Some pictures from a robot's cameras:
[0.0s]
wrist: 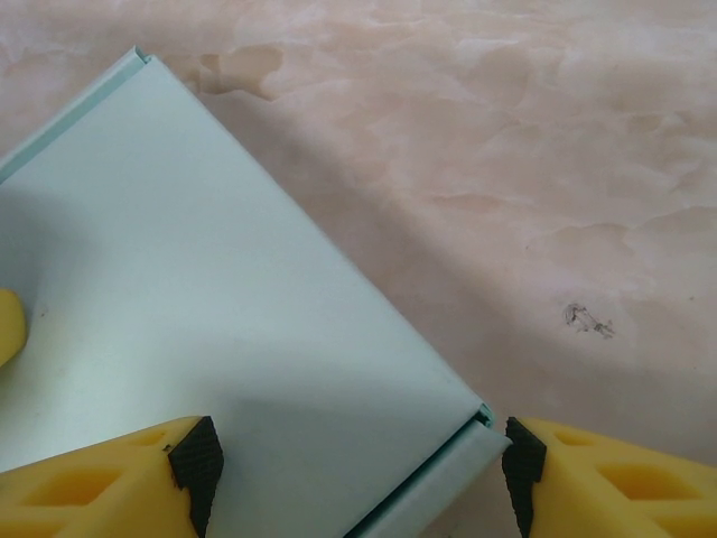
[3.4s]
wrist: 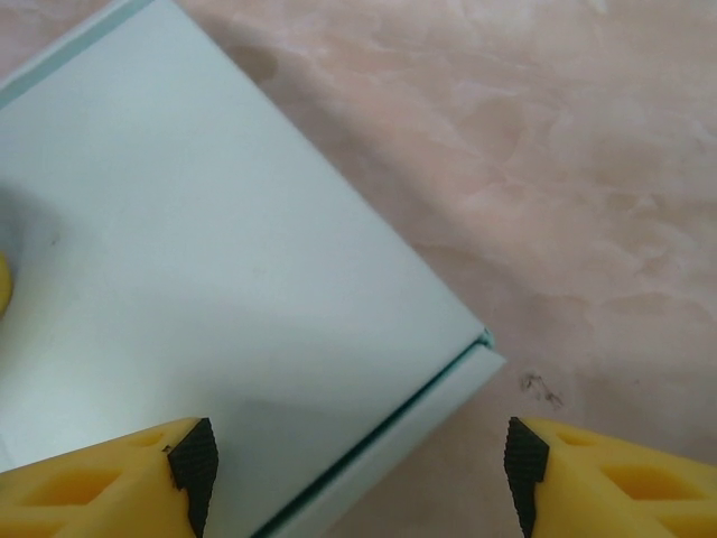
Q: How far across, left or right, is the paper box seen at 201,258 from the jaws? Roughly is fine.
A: left by 0.04m
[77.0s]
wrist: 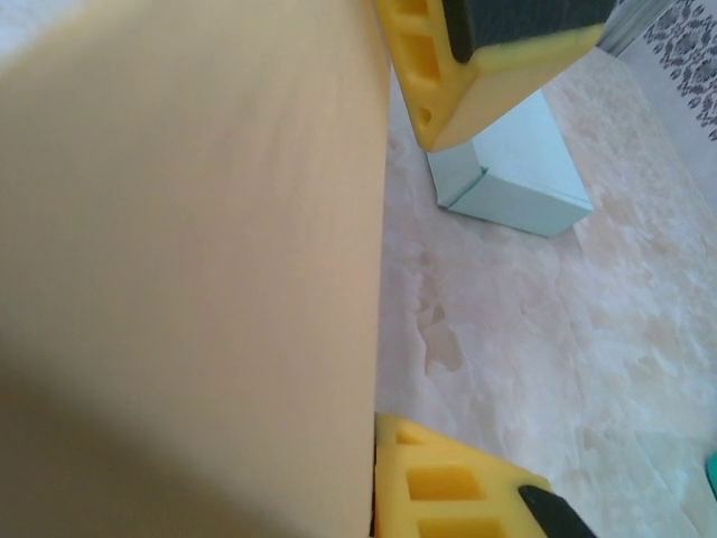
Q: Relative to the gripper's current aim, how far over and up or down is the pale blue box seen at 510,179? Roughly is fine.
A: right by 0.10m / up by 0.00m
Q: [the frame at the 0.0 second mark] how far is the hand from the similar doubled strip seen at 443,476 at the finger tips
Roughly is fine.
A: around 0.02m
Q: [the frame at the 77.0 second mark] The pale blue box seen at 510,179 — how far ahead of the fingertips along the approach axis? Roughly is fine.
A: around 0.21m
